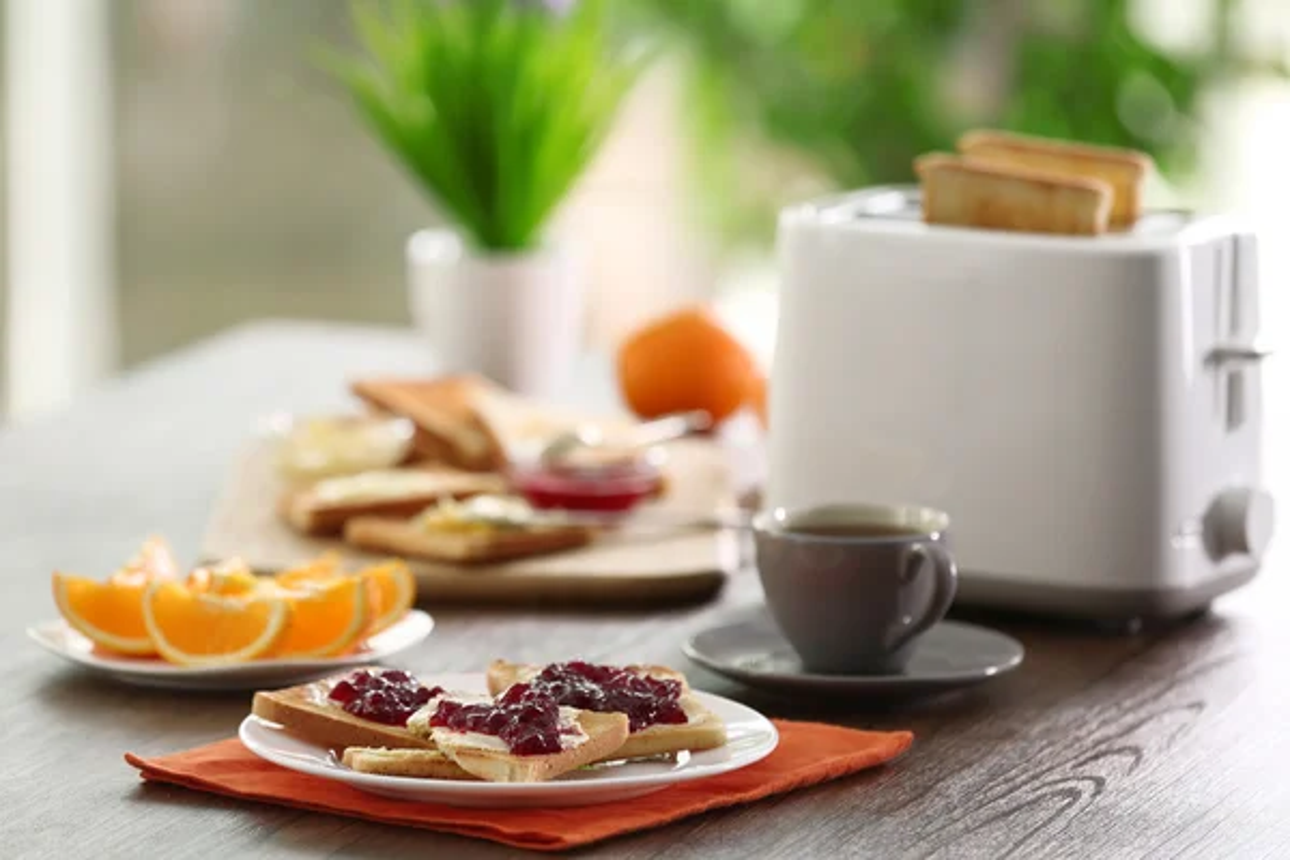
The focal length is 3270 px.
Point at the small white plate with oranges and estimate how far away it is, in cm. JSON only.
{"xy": [231, 620], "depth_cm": 145.4}
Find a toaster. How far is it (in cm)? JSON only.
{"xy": [1028, 398], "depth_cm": 157.4}
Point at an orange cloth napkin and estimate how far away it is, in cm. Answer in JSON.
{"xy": [538, 824], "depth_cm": 127.0}
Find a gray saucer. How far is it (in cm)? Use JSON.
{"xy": [916, 680], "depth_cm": 143.5}
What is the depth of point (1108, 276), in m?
1.549
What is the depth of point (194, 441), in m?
2.062
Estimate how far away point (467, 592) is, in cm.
165.5
